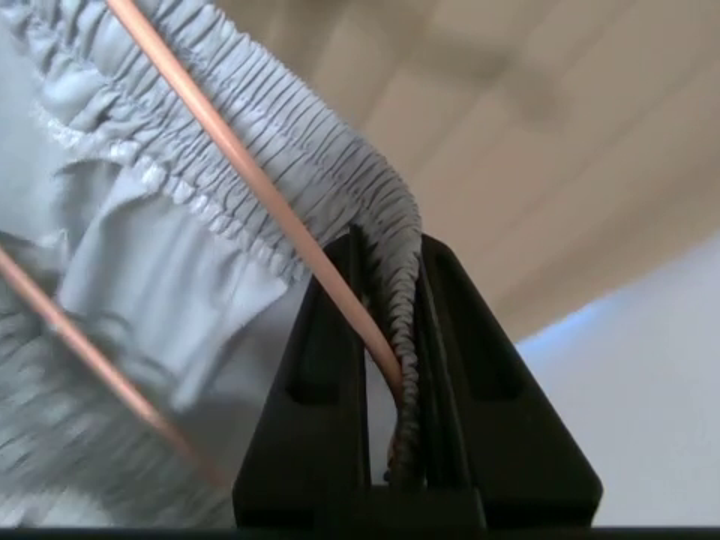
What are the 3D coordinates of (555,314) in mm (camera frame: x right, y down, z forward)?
(353, 80, 896)

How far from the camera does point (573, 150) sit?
2.250 feet

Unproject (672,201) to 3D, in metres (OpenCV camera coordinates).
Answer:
(0.460, -0.101, 0.730)

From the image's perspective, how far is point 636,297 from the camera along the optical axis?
78.8cm

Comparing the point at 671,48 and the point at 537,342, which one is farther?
the point at 537,342

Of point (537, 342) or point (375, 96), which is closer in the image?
point (375, 96)

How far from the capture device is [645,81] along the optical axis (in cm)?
59.1

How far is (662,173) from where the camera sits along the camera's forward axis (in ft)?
2.295

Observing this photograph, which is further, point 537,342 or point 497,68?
point 537,342

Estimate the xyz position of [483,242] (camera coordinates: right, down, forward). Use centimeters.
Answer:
(21.2, -4.8, 85.4)

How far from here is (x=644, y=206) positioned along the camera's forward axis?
0.749 m

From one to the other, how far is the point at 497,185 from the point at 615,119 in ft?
0.572

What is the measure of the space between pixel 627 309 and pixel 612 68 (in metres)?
0.401

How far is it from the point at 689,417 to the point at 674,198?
0.331 meters

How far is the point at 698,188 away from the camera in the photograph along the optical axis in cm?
70.5

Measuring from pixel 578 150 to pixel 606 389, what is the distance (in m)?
0.417

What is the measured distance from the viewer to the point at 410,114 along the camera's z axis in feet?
2.009

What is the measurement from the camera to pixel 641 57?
0.560 meters

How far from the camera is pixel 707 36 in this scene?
0.541 meters

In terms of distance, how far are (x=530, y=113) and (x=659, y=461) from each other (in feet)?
1.909

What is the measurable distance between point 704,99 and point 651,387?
0.440 meters
